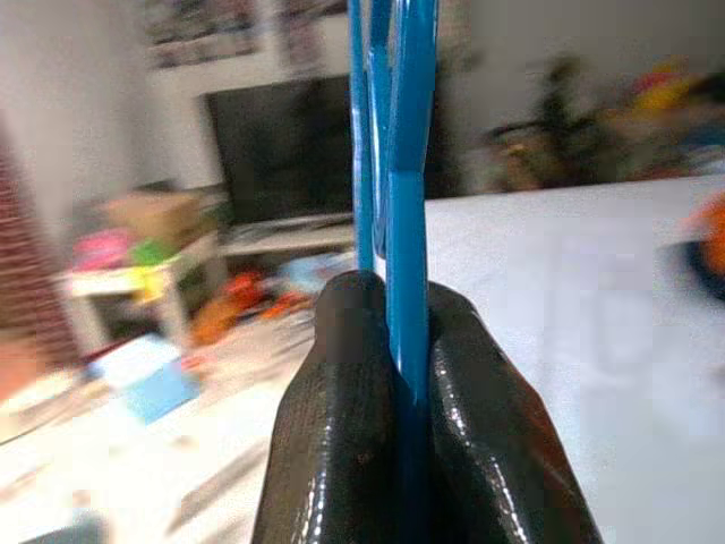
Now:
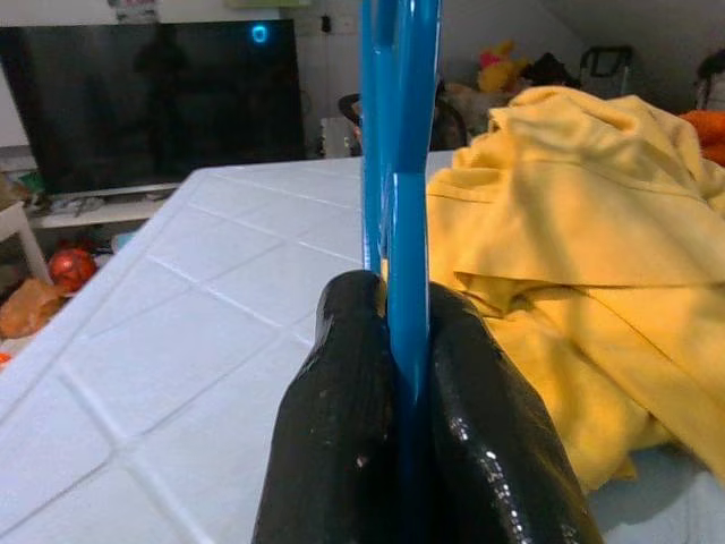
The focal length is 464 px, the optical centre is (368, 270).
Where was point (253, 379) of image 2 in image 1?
[535, 380]
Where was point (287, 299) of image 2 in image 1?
[532, 320]
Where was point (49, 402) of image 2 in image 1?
hidden
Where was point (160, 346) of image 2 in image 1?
hidden
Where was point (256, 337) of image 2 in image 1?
[521, 349]
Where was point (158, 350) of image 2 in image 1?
hidden
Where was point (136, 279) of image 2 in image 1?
hidden
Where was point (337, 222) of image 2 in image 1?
[544, 255]
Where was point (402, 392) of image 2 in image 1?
on the gripper
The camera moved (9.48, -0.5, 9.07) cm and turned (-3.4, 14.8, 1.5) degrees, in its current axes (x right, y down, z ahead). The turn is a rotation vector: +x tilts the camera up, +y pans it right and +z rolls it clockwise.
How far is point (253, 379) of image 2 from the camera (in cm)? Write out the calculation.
In image 1: (535, 380)
Lens distortion: small
Corrected for the turn = (535, 380) rotated by (3.4, -14.8, -1.5) degrees = (410, 343)
Disparity in x = 410 - 253 = 157 px
Pixels from centre = 410 - 368 = 42 px
Depth = (focal length · move right - pixels from centre · move ahead) / disparity = (464 · 9.48 - 42 · 9.07) / 157 = (4398.72 - 380.94) / 157 = 4017.78 / 157 = 25.6 cm
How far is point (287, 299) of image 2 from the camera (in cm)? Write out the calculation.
In image 1: (532, 320)
Lens distortion: small
Corrected for the turn = (532, 320) rotated by (3.4, -14.8, -1.5) degrees = (406, 288)
Disparity in x = 406 - 287 = 119 px
Pixels from centre = 406 - 368 = 38 px
Depth = (focal length · move right - pixels from centre · move ahead) / disparity = (464 · 9.48 - 38 · 9.07) / 119 = (4398.72 - 344.66) / 119 = 4054.06 / 119 = 34.1 cm
